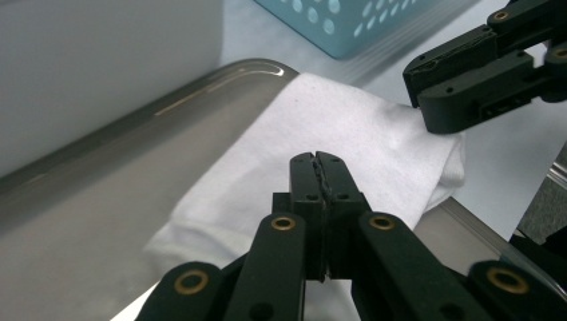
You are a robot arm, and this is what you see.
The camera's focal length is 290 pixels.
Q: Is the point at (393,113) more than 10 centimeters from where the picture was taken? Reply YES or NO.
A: YES.
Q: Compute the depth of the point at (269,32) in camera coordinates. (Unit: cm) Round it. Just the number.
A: 22
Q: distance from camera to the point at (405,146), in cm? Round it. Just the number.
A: 14
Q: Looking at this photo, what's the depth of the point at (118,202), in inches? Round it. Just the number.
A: 5
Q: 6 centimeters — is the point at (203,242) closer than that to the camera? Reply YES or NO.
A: NO.
